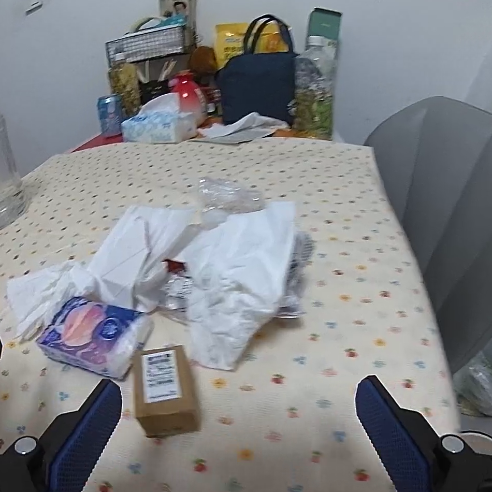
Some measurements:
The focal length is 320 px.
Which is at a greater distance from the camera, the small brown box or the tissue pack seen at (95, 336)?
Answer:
tissue pack
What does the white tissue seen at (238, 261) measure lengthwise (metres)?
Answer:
0.11
